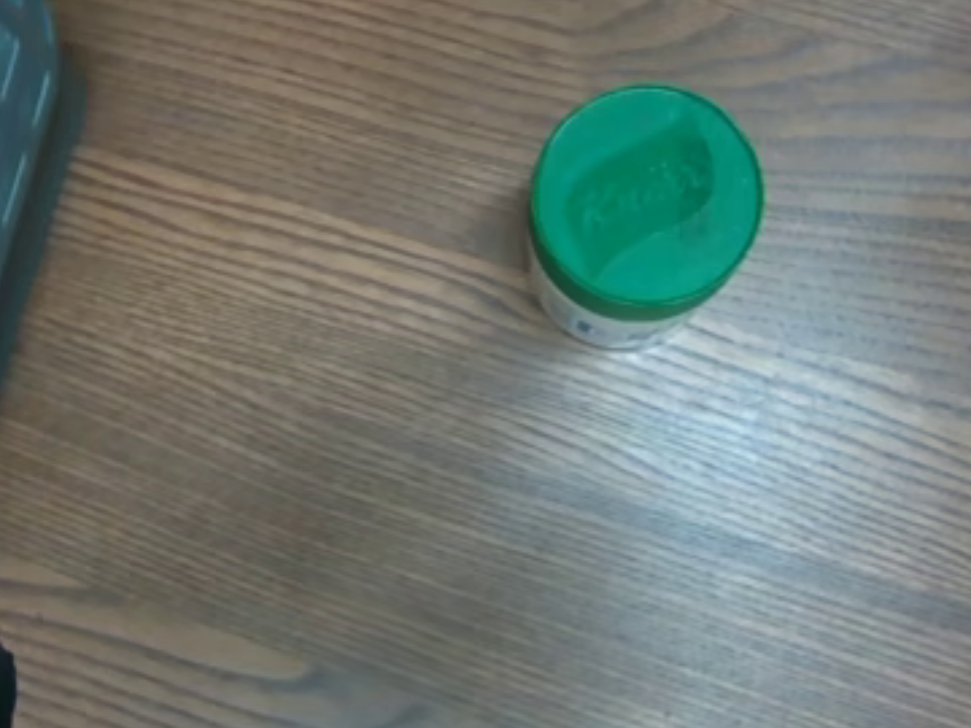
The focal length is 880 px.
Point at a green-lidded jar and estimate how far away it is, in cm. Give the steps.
Position in the image: (645, 208)
Opposite edges: (532, 217), (761, 217)
Size in pixels = 761 − 532 = 229 px
Real size ≈ 6.3 cm
Depth = focal length × real size ÷ size in pixels = 880 × 6.3 ÷ 229 = 24.2 cm
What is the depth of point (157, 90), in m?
0.351
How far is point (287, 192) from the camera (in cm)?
34.1
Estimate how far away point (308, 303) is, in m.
0.335
